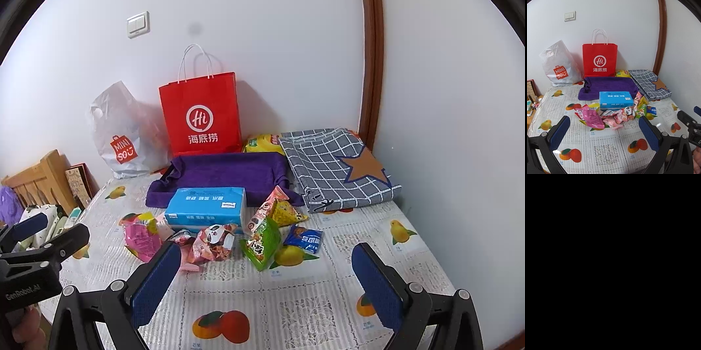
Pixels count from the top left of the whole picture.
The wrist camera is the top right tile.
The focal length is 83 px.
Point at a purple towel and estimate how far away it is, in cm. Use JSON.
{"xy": [609, 85], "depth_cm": 55.9}
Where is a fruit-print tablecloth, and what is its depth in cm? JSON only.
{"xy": [606, 150], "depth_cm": 23.3}
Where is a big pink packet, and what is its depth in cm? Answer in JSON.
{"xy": [591, 117], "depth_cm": 28.9}
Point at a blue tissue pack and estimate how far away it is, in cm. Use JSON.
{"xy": [615, 99], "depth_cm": 36.6}
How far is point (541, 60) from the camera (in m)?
0.40
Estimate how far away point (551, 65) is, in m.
0.43
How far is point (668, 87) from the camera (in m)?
0.59
